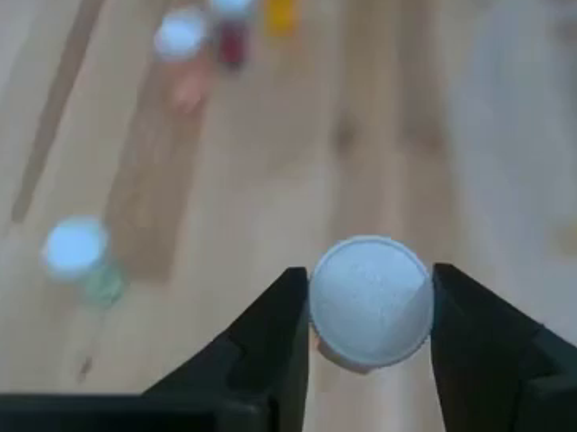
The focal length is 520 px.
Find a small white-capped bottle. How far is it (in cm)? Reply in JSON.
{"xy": [78, 259], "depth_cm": 22.8}
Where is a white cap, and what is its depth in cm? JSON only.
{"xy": [182, 34], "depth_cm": 29.3}
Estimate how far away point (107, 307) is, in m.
0.28
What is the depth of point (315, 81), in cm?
36.7
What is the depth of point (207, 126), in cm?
34.0
